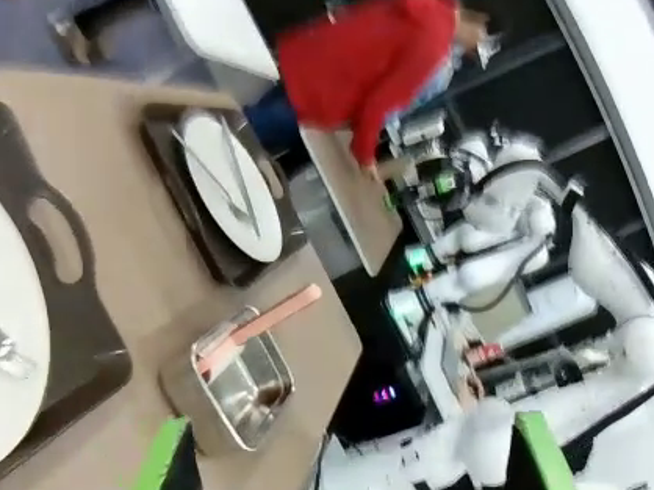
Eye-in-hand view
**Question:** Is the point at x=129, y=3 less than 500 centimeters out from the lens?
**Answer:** yes

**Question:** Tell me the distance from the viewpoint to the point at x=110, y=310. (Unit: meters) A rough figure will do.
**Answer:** 0.53 meters

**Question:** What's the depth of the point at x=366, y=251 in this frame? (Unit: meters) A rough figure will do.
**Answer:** 2.08 meters

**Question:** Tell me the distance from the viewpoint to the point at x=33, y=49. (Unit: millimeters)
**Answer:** 1956 millimeters

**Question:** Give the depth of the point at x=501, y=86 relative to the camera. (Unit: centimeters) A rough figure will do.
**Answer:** 433 centimeters

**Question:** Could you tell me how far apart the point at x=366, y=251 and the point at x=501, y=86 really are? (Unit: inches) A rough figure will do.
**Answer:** 114 inches

